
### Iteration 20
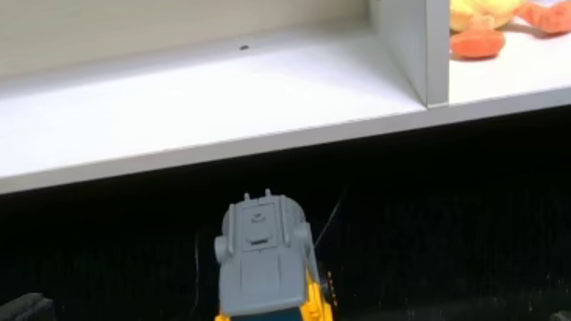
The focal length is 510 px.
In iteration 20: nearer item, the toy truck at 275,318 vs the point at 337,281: The toy truck at 275,318

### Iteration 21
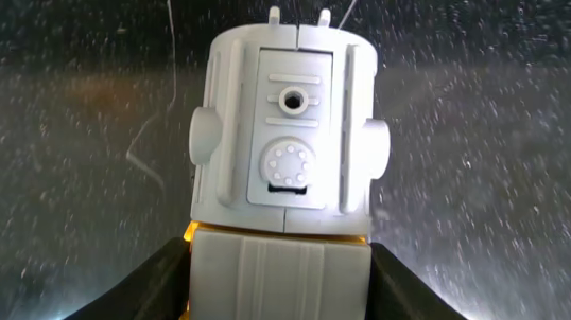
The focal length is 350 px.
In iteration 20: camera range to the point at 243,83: 36.7 centimeters
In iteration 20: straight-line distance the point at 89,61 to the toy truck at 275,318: 34.4 centimeters
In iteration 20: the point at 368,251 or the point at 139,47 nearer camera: The point at 368,251
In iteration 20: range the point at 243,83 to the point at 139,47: 15.2 centimeters
